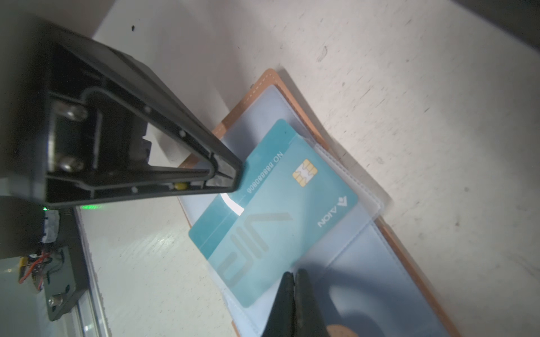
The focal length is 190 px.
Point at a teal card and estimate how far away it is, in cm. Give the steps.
Location: (259, 226)
Edges: (211, 264), (321, 158)
Apparent size = √((321 - 211)² + (264 - 158)²) = 153 px
Real size ≈ 8.0 cm
Distance = focal length × real size / apparent size = 190 × 8.0 / 153 = 9.9 cm
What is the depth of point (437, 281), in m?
0.08
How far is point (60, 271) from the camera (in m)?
0.19
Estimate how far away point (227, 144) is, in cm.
12.2
